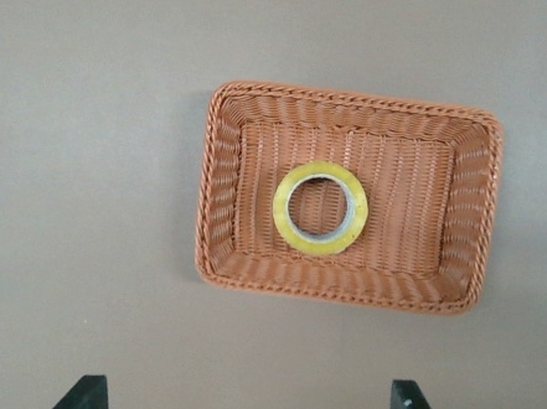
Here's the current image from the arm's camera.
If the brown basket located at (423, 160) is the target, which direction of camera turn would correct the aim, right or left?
Right.
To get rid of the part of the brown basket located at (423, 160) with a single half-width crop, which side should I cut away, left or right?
Right.
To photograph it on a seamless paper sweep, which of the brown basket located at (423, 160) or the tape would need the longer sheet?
The brown basket.
